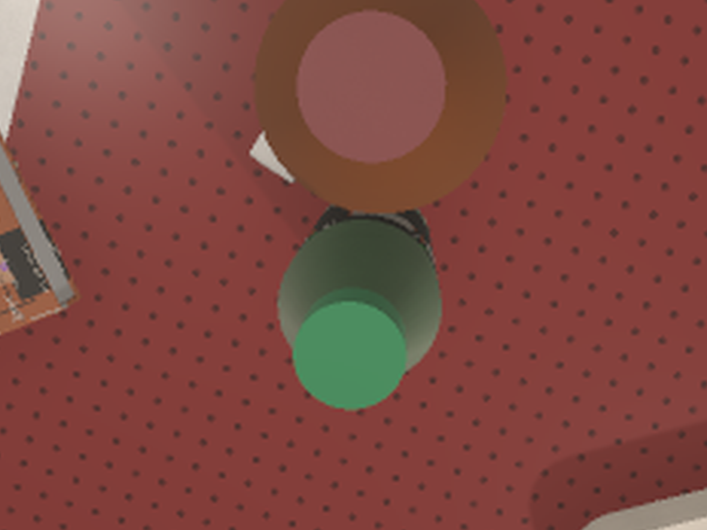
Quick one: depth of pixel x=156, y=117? 309 millimeters
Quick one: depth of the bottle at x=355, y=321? 182 millimeters
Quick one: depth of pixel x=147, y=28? 299 millimeters
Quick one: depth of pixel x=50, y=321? 337 millimeters
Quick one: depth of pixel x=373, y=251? 210 millimeters
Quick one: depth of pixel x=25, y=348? 341 millimeters
